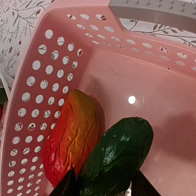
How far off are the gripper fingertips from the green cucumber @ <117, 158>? 3.2cm.
